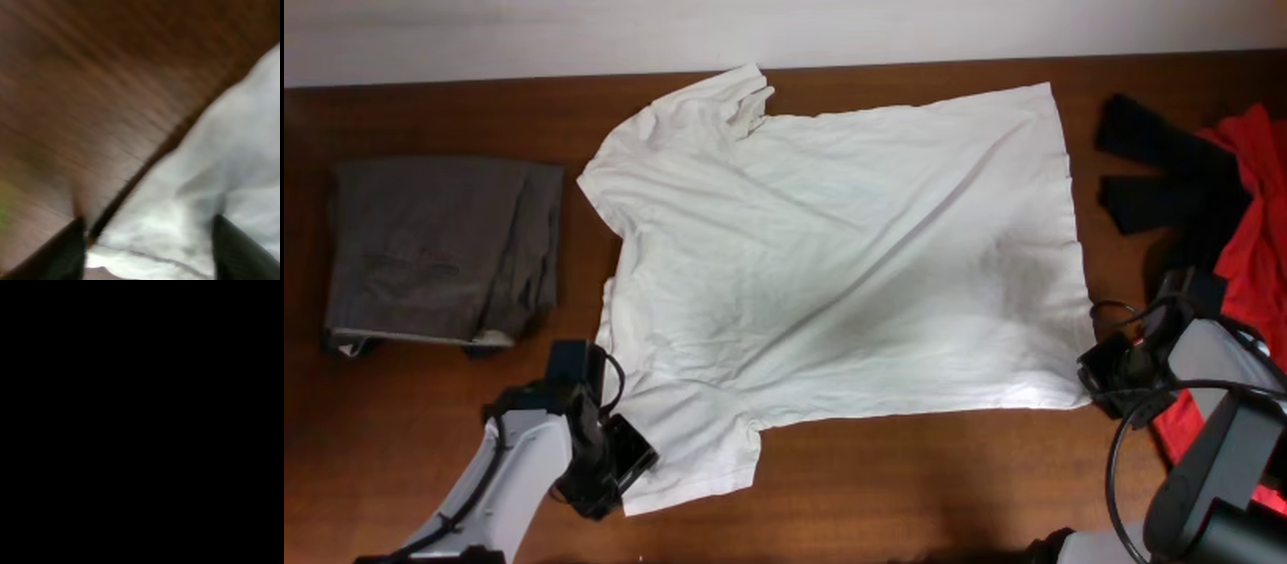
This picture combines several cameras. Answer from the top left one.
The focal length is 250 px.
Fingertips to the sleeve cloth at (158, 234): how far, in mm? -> 6mm
